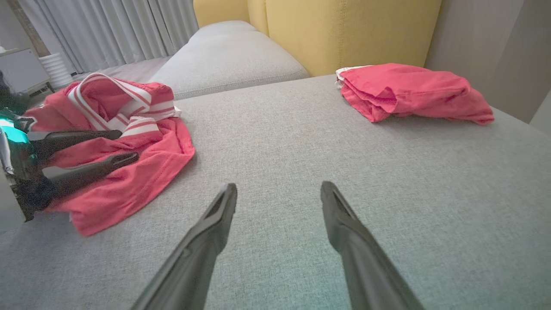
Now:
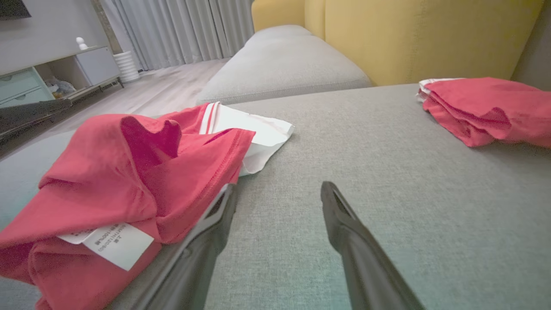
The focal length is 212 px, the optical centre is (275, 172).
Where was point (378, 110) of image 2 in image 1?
[303, 98]
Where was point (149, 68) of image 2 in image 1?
[84, 70]
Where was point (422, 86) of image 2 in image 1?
[338, 74]
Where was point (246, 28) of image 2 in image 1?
[190, 24]
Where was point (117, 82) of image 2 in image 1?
[46, 87]
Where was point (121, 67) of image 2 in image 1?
[50, 71]
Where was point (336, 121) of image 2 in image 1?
[266, 110]
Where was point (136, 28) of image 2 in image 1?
[64, 26]
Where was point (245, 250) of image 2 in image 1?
[176, 230]
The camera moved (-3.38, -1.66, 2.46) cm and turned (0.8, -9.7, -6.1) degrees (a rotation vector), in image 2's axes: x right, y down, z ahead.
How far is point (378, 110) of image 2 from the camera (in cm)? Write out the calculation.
Match in image 1: (303, 98)
Lens distortion: small
Without the rotation = (303, 98) rotated by (-0.8, 9.7, 6.1) degrees = (348, 104)
Parallax in x = 348 - 378 = -30 px
Pixels from centre = 348 - 275 = 73 px
Depth = (focal length × move right - pixels from centre × move ahead) / parallax = (212 × (-3.38) - 73 × 2.46) / (-30) = (-716.56 - 179.58) / (-30) = -896.14 / (-30) = 29.9 cm
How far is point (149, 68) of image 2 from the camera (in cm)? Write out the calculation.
Match in image 1: (84, 70)
Lens distortion: too large to triangulate
Depth ≈ 350.4 cm
